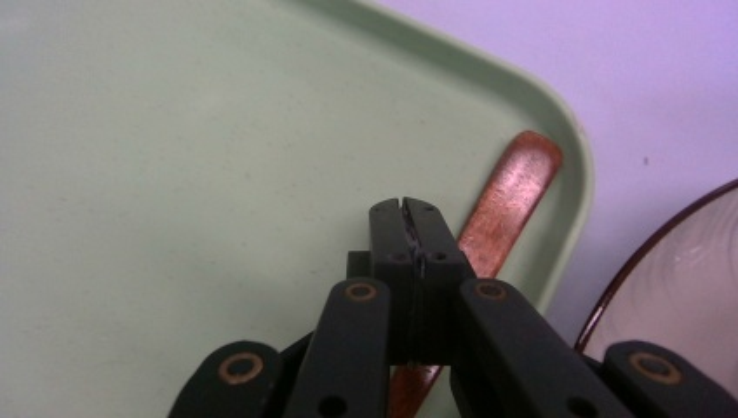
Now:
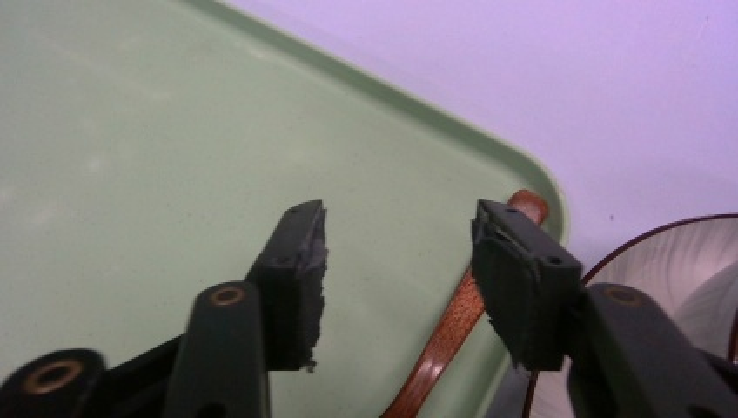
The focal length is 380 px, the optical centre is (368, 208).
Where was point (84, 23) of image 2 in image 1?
out of view
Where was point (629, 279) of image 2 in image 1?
[680, 255]
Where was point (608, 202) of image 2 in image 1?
[641, 140]
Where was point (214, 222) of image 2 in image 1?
[106, 205]
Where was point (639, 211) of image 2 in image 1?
[683, 150]
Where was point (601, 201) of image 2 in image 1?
[632, 139]
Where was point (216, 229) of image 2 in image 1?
[109, 215]
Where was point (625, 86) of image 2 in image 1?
out of view
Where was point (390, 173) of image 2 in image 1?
[343, 119]
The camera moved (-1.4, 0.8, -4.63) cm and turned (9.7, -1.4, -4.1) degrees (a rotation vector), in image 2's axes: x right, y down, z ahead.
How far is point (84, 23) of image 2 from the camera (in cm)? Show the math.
Same point in image 1: out of view, so can't triangulate
Estimated depth ≈ 22.4 cm
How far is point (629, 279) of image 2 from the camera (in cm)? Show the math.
Same point in image 1: (680, 255)
Lens distortion: small
Corrected for the turn = (680, 255) rotated by (-9.7, 1.4, 4.1) degrees = (703, 349)
Shift in x = 703 - 629 = 74 px
Pixels from centre = 703 - 368 = 335 px
Depth = (focal length * move right - pixels from centre * move ahead) / shift = (380 * (-1.4) - 335 * (-4.63)) / 74 = (-532 - (-1551.05)) / 74 = 1019.05 / 74 = 13.8 cm
